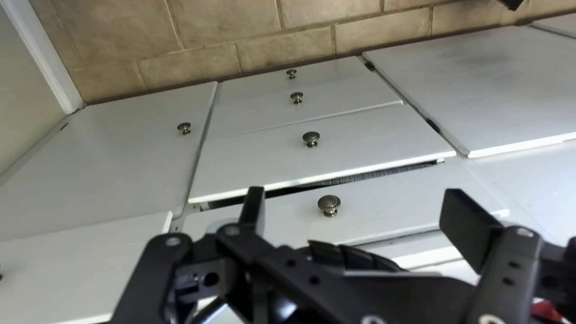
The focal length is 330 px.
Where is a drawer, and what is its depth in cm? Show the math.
Pixel: (379, 138)
Edges: (195, 172), (432, 130)
Size in the image = √((432 - 195)² + (172 - 130)²) = 241 px
Physical size ≈ 40.2 cm
Distance from the camera = focal length · physical size / size in the image = 330 · 40.2 / 241 = 55.0 cm
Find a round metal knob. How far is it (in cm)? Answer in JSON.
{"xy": [329, 201], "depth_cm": 42.6}
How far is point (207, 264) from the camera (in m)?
0.111
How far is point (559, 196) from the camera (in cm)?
40.9
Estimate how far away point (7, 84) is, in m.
0.804
